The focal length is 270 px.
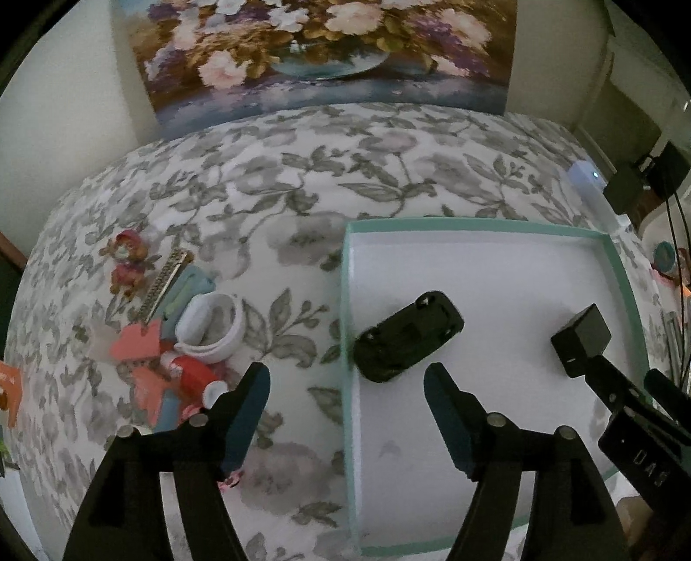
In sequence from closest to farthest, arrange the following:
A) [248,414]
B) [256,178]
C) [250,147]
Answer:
[248,414] → [256,178] → [250,147]

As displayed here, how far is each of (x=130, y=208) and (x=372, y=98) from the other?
0.398 m

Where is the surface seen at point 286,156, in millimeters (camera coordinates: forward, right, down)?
(289, -69, -149)

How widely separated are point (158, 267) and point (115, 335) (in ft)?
0.293

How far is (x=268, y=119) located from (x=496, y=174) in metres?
0.325

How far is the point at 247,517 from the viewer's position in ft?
0.420

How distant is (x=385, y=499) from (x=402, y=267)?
173 mm

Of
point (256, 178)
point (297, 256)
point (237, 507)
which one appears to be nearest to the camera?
point (237, 507)

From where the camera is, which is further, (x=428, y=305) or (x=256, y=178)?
(x=256, y=178)

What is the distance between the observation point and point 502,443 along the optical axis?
59 mm

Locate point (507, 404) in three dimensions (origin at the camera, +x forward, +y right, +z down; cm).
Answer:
(15.4, 11.8, 8.8)

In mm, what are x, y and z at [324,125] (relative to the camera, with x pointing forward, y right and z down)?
(317, -28, -209)

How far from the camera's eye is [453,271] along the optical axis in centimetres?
20.4

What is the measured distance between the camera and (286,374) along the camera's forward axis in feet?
0.590

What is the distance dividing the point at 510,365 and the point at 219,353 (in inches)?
8.43

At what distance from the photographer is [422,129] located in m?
0.303

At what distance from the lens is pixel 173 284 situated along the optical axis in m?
0.207

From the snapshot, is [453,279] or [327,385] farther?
[453,279]

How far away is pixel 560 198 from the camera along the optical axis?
244mm

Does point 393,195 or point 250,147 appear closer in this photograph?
point 393,195

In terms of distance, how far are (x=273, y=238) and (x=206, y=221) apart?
0.292 ft

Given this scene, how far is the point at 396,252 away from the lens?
8.46 inches

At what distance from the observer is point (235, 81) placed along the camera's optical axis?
30.4 centimetres
